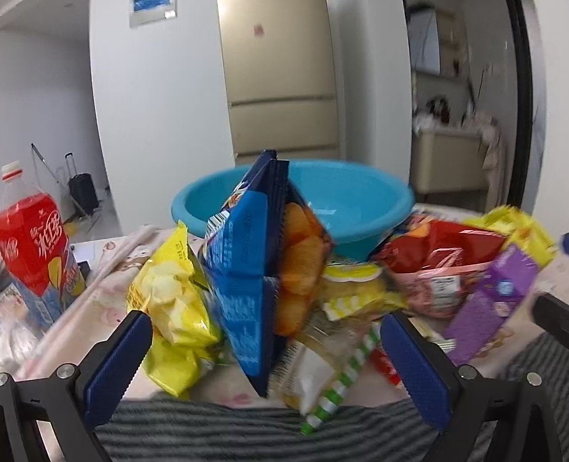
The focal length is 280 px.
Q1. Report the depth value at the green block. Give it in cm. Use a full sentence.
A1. I'd need a view that shows the green block, and this one doesn't.

Q2. Now determine: the surface at (108, 320) or the red bottle, which is farther from the camera? Use a full sentence.
A2. Comparing the red bottle and the surface at (108, 320), the more distant object is the surface at (108, 320).

Q3. Can the camera see the upright blue chip bag right now?
A3. Yes

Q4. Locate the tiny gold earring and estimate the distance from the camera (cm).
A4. I can't see the tiny gold earring here.

